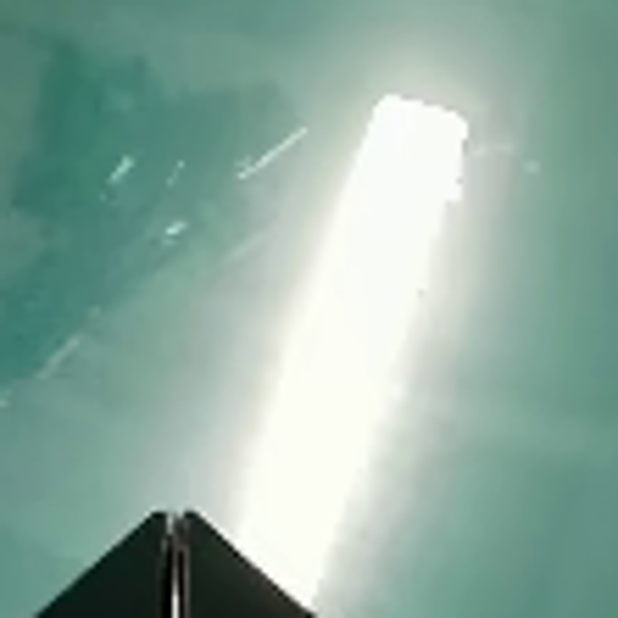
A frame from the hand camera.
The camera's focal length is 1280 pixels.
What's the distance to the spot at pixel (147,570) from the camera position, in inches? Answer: It's roughly 5.6 inches from the lens.
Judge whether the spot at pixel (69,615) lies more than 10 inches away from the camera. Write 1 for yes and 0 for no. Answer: 0
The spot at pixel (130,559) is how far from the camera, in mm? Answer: Around 146 millimeters.
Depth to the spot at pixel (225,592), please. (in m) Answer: 0.137 meters from the camera.
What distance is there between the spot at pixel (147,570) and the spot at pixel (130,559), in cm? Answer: Around 0.4 centimeters.
